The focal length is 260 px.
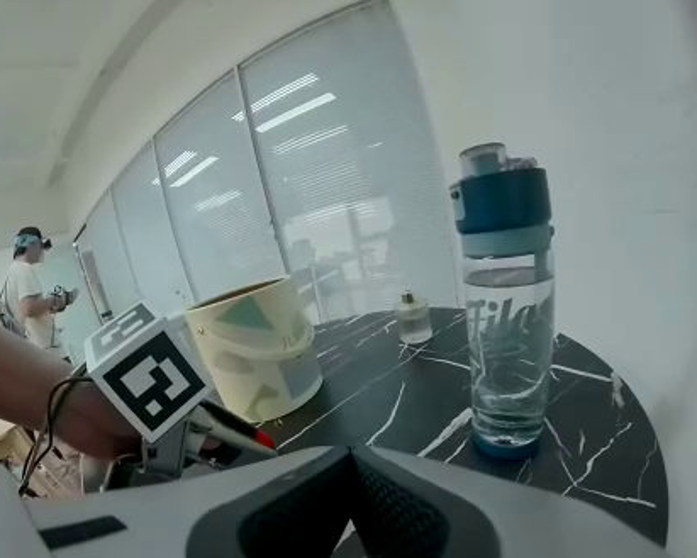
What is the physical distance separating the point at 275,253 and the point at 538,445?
5.644 ft

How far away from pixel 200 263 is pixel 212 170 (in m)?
0.751

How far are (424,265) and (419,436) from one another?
1235 mm

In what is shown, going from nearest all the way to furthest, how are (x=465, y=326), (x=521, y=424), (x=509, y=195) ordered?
(x=509, y=195) < (x=521, y=424) < (x=465, y=326)

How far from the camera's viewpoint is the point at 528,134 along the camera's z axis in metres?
0.603

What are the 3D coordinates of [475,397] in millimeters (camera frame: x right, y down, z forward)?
(114, 104, 197)

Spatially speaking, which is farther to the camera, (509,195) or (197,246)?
(197,246)

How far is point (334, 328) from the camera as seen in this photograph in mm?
688

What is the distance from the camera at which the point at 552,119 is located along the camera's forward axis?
45.4 centimetres

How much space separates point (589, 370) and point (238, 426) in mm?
451

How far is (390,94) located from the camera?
1263mm

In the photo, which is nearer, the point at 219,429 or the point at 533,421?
the point at 533,421

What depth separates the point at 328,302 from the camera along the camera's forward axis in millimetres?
1678

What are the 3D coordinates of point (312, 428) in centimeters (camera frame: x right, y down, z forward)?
(-4.9, 19.5, 29.9)

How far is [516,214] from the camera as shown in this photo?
0.463 ft

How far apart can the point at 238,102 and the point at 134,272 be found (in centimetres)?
213.3

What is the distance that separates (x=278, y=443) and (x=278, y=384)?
0.272 feet

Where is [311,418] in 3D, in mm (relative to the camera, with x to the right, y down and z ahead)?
(-54, 192, 321)

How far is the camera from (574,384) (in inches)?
9.37

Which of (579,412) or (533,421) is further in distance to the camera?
(579,412)

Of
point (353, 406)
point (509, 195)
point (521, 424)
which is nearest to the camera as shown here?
point (509, 195)

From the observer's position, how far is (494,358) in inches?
6.58

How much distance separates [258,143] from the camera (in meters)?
1.593
